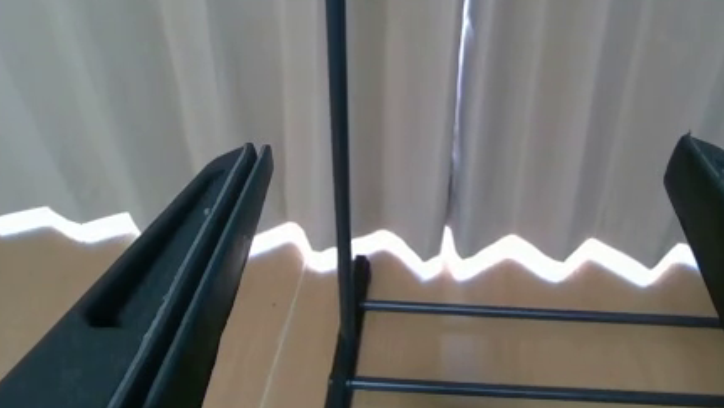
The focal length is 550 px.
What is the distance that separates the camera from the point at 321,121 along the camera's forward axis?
0.950 metres

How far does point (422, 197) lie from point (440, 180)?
0.058 meters

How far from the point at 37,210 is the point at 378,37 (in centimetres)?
78.9

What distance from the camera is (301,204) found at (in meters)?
1.089

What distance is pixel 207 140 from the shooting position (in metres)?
1.035

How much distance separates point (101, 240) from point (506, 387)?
32.60 inches

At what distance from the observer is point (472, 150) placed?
94.0 centimetres

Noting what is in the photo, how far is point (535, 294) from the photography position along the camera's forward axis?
1004 millimetres

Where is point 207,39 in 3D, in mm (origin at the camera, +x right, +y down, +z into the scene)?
(-247, -267, 906)

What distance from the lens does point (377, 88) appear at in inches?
36.35

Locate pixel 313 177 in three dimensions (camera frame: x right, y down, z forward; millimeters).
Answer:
(-88, -51, 1034)

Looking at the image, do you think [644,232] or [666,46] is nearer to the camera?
[666,46]

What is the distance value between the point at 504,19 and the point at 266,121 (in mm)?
446

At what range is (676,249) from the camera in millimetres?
1009

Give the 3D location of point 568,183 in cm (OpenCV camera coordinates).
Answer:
(37.1, -3.6, 94.7)

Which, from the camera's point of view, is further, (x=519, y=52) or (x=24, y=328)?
(x=24, y=328)

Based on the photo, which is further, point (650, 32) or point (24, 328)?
point (24, 328)

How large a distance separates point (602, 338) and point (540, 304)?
4.83 inches

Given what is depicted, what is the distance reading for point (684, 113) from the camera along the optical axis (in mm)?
834

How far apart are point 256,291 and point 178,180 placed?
0.863ft

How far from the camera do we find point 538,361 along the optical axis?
0.894 meters
